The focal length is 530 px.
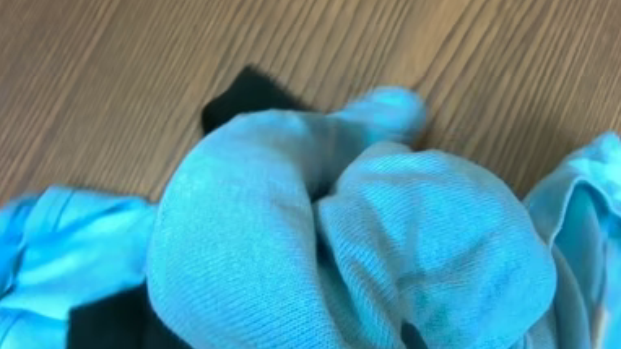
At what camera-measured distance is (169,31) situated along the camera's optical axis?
382mm

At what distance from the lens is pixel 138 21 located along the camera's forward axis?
0.39 metres

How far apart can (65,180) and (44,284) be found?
0.07m

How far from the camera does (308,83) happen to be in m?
0.36

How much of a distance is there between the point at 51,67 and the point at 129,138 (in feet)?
0.27

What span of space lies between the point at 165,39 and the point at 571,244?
0.977 ft

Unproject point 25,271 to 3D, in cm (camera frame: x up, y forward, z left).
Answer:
(-6.1, 35.1, 17.6)

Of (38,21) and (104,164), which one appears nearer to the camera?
(104,164)

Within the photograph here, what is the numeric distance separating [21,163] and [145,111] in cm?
9.4

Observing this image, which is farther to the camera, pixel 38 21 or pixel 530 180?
pixel 38 21

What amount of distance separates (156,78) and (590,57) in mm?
293

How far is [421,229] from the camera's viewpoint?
0.364ft

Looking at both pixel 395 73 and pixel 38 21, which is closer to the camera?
pixel 395 73

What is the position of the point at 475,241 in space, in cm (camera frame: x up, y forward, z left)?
(-1.4, 11.1, -3.6)

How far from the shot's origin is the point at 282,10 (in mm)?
368

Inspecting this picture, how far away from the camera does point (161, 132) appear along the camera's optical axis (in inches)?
14.65

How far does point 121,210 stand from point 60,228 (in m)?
0.04

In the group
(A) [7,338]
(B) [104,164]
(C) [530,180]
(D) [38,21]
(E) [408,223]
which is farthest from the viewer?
(D) [38,21]

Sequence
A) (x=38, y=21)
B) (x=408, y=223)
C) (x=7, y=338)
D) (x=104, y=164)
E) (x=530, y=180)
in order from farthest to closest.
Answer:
1. (x=38, y=21)
2. (x=104, y=164)
3. (x=7, y=338)
4. (x=530, y=180)
5. (x=408, y=223)

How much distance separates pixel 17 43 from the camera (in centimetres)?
40.4

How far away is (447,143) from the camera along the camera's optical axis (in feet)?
1.09

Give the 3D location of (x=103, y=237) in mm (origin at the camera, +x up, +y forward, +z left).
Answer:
(-39, 346, 127)

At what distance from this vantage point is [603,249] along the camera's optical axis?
0.27m
